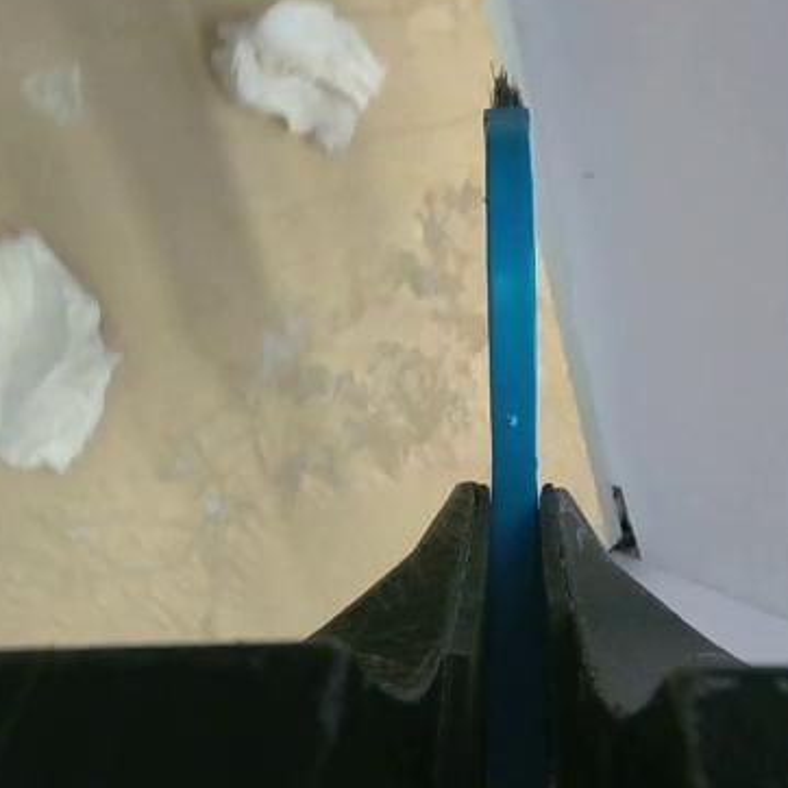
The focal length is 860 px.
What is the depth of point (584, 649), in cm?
7.8
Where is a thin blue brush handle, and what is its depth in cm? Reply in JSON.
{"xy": [519, 745], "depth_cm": 10.5}
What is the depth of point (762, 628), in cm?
51.7
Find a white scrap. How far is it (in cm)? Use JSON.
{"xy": [292, 62], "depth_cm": 27.6}
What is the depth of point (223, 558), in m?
0.319
